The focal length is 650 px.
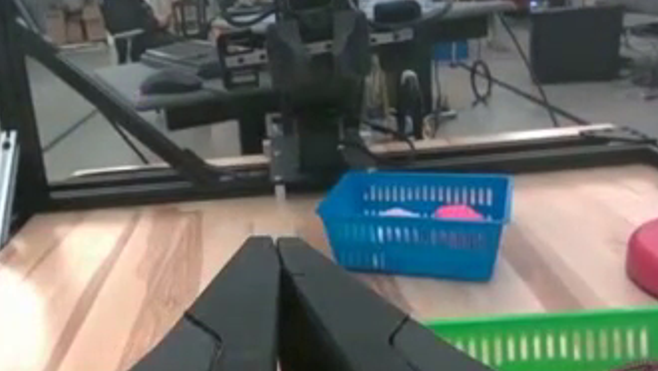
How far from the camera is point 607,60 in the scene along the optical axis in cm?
451.9

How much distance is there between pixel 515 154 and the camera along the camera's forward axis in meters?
0.81

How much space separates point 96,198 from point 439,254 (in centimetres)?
43.4

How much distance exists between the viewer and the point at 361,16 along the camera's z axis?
22.94 inches

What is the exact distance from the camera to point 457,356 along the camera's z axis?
70mm

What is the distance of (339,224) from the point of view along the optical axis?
21.83 inches

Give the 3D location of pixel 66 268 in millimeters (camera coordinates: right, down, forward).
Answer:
(-256, 82, 605)

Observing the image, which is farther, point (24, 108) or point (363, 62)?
point (24, 108)

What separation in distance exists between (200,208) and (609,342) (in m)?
0.47

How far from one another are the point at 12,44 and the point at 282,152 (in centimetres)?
34.4

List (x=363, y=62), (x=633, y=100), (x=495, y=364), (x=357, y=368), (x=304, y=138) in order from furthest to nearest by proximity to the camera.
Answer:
(x=633, y=100)
(x=304, y=138)
(x=363, y=62)
(x=495, y=364)
(x=357, y=368)

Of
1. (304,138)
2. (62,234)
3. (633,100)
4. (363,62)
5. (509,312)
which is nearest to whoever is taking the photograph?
(509,312)

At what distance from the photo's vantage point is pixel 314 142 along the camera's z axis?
30.07 inches

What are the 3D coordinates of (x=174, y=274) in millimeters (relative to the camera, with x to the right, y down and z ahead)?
(-142, 82, 586)

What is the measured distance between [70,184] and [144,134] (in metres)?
0.14

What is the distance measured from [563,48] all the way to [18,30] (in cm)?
424.6

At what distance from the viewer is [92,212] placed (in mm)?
759

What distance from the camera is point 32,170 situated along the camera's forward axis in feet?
2.44

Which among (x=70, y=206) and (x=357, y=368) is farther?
(x=70, y=206)

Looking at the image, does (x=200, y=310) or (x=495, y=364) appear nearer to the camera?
(x=200, y=310)

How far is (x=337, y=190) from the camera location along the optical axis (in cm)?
61.9

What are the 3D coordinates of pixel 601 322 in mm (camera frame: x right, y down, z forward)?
(146, 74, 389)
